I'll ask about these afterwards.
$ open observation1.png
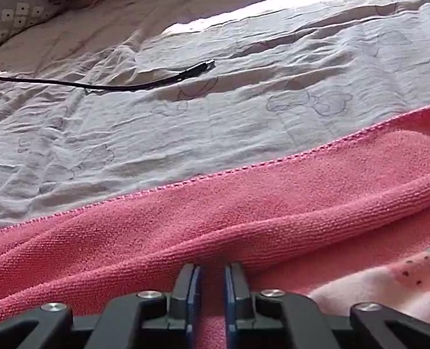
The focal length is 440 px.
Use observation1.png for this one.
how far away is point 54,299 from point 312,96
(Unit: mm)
195 millimeters
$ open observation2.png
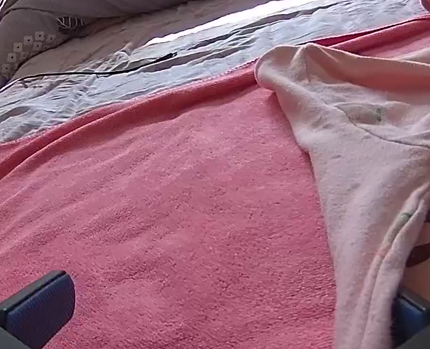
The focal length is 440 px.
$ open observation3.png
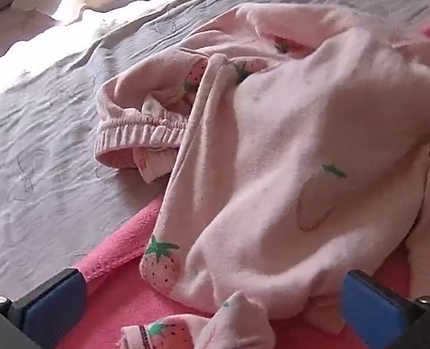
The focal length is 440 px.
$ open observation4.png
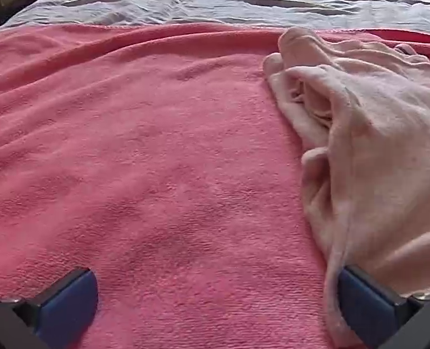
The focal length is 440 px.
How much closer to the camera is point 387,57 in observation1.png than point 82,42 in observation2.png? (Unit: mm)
592 millimeters
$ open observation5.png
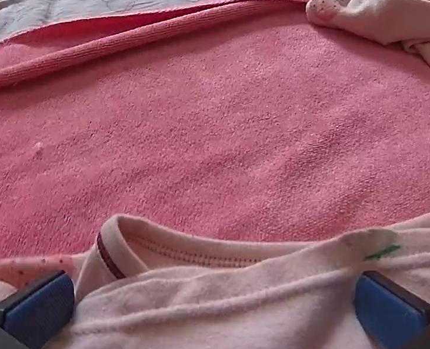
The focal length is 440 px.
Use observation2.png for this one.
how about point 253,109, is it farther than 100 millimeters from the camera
yes
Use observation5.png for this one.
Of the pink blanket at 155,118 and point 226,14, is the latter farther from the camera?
yes
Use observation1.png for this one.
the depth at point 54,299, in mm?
162 millimeters
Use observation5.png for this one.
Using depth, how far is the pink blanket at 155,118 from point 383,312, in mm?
147 millimeters
